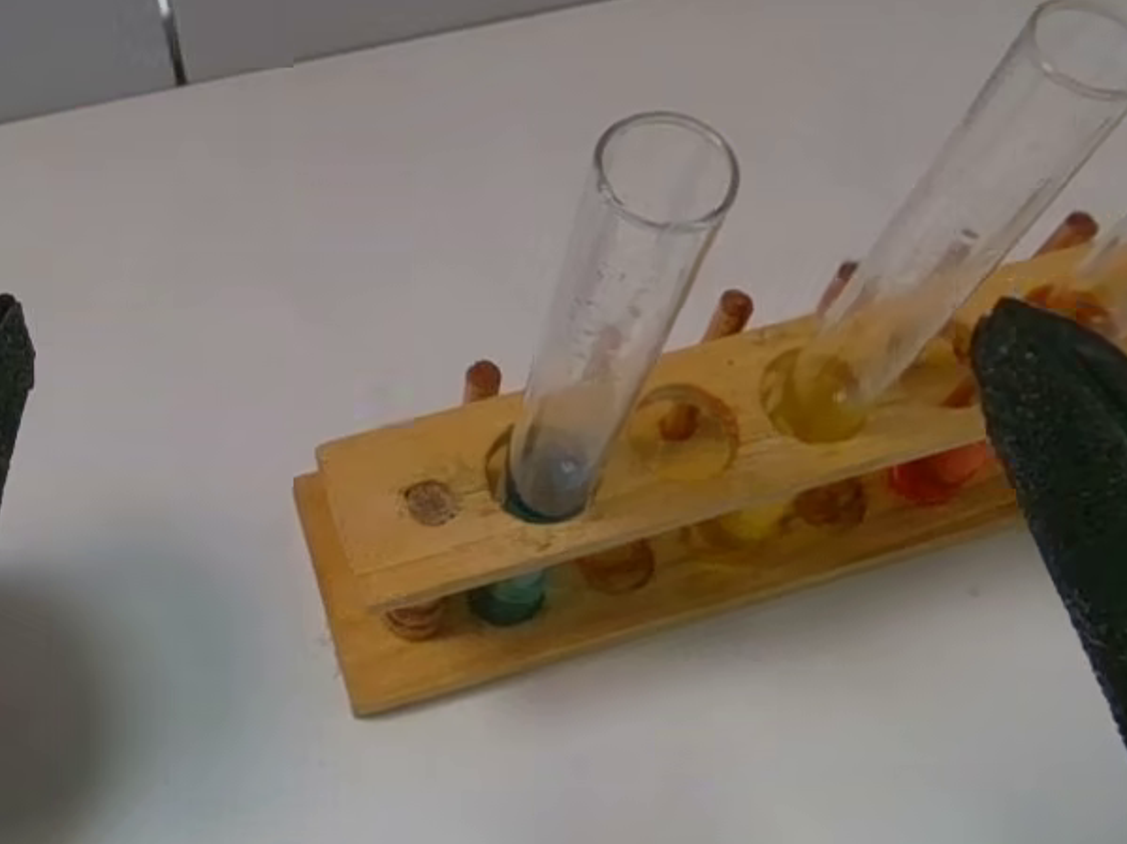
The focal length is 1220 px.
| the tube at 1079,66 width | 1.7 cm. |
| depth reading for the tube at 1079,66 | 17.1 cm. |
